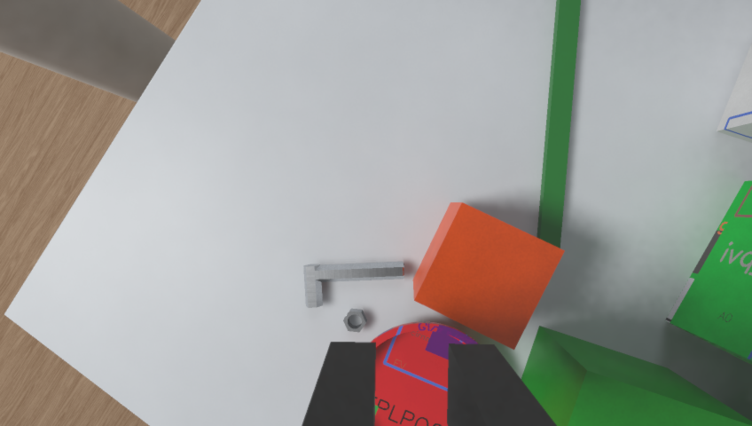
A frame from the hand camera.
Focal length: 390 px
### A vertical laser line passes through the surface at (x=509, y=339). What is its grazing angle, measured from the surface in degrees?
90 deg.

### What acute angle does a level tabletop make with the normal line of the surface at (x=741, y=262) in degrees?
0 deg.

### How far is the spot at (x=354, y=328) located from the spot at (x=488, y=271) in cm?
7 centimetres.

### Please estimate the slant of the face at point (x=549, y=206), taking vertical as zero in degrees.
90 deg.

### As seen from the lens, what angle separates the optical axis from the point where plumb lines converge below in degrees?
5 deg.

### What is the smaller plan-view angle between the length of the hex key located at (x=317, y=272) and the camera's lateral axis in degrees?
3 deg.

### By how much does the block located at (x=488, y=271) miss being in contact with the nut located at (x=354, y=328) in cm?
3 centimetres.

